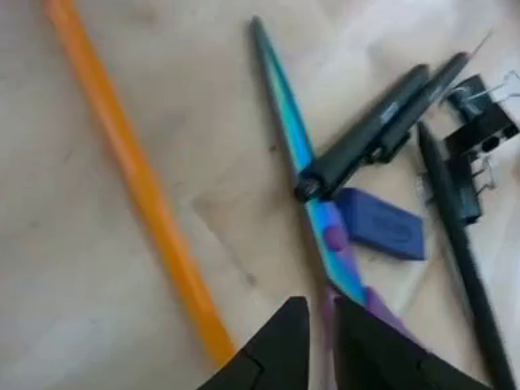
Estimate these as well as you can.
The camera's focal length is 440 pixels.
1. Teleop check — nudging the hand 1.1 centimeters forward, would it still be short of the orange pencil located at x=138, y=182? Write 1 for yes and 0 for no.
1
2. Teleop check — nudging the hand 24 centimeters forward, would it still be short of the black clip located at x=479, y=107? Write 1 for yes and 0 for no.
0
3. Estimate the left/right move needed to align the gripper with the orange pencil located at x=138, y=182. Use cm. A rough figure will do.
About 5 centimeters left, I think.
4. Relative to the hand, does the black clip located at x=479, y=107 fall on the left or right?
Right, as far as I can tell.
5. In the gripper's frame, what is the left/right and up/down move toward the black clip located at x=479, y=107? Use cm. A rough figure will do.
Move 10 centimeters right and 4 centimeters up.
